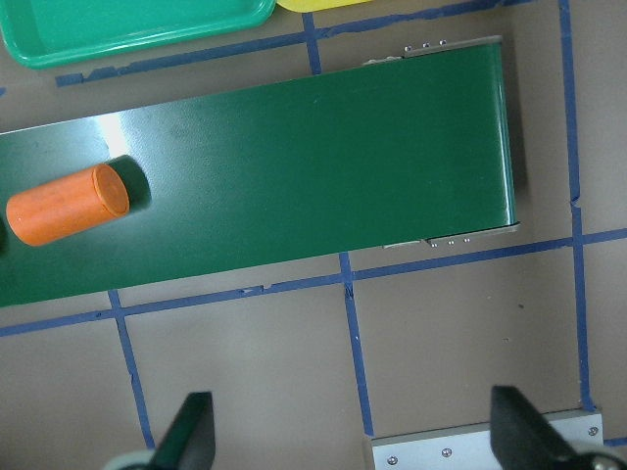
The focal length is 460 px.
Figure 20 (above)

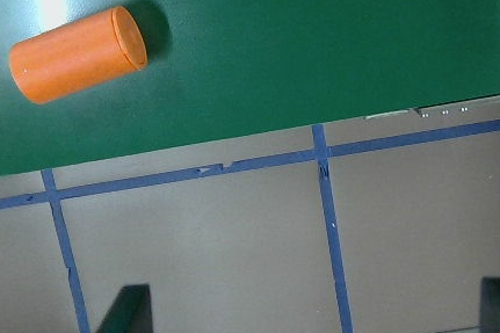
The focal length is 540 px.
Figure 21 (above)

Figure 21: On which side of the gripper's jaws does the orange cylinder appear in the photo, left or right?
left

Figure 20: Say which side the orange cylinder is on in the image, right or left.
left

